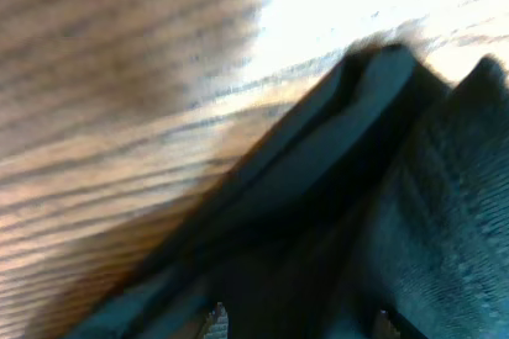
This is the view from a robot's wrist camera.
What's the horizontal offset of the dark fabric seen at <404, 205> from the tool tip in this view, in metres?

For the dark fabric seen at <404, 205>: 0.026 metres right.

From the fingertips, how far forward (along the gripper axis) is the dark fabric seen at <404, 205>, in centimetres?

Approximately 1.7 centimetres.

